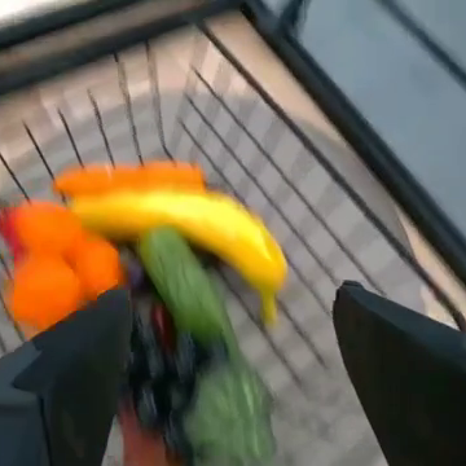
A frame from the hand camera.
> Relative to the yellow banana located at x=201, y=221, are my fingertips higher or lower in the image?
The fingertips are lower in the image.
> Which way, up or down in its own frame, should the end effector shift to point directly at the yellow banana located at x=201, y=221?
For pointing at the yellow banana located at x=201, y=221, the required vertical shift in the tool frame is down.
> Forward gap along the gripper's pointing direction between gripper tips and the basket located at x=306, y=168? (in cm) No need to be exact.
Around 30 centimeters to go.
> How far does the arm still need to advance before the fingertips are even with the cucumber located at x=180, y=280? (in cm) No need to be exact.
Around 15 centimeters to go.
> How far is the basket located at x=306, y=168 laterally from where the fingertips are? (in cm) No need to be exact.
Looks like 9 centimeters to the right.
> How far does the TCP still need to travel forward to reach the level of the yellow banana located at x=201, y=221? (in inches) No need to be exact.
7 inches along the approach axis.
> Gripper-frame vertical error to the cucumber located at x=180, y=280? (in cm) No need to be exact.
For the arm to point straight at the cucumber located at x=180, y=280, its up/down shift in the gripper's frame is 7 centimeters down.
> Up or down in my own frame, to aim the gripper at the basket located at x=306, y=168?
In the gripper frame, pointing straight at the basket located at x=306, y=168 requires the gripper to move down.
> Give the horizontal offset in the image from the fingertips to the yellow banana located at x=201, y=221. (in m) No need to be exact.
0.01 meters to the left to line up with the yellow banana located at x=201, y=221.
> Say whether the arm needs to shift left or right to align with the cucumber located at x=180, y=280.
The cucumber located at x=180, y=280? left.
